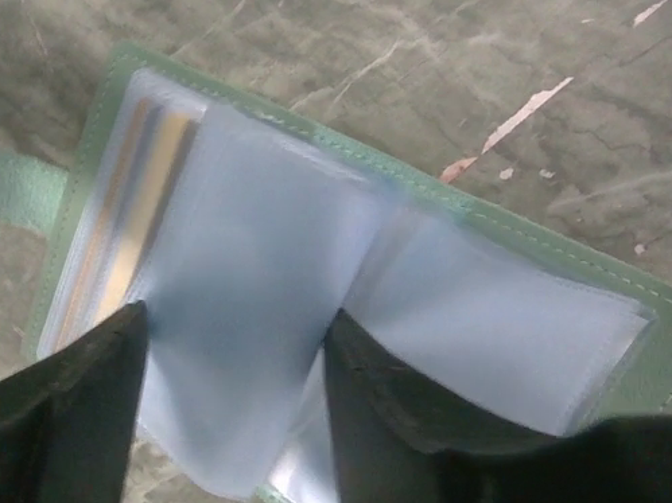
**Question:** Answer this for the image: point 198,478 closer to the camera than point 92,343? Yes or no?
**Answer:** no

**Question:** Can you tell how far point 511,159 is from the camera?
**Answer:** 14.9 centimeters

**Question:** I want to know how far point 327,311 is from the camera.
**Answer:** 14.8 centimeters

